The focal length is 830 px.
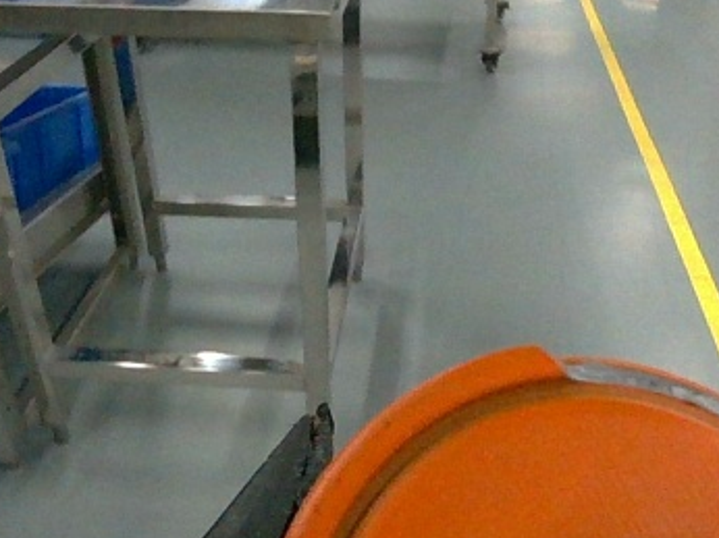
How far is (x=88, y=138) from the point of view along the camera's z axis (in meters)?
1.947

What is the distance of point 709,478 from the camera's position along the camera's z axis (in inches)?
2.77

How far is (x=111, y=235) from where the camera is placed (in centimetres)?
217.4

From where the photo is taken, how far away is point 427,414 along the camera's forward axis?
0.233ft

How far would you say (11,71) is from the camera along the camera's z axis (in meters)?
1.302

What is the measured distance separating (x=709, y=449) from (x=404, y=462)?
2.6 cm

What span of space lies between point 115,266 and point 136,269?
11.8 centimetres

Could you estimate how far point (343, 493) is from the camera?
0.233 ft

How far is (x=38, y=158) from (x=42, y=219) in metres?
0.156

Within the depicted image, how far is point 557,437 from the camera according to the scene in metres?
0.069

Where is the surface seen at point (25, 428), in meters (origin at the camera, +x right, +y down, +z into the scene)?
(-0.578, 0.279, 1.500)

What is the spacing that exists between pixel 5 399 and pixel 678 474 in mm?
1499

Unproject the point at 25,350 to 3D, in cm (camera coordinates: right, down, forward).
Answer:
(-54.9, 13.4, 142.3)

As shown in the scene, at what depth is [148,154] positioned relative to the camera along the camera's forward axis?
187.5cm

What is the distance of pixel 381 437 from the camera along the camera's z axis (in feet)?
0.234

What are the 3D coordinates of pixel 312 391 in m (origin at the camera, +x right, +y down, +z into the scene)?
(-0.076, 0.205, 1.411)
